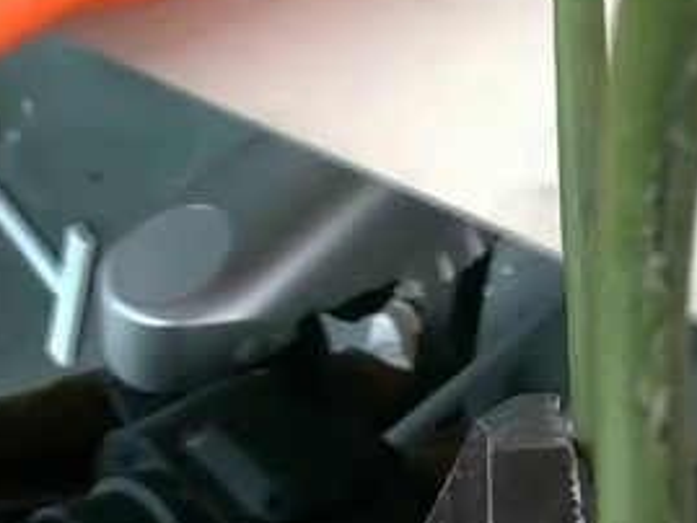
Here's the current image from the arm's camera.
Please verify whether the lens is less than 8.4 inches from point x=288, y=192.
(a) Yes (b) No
b
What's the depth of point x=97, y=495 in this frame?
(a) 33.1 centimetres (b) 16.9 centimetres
a
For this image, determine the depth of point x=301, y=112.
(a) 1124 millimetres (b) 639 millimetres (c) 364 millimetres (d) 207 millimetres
d
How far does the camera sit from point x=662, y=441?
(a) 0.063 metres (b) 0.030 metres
a
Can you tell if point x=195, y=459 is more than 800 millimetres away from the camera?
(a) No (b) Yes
a
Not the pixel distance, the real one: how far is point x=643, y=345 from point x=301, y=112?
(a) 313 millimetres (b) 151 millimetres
b
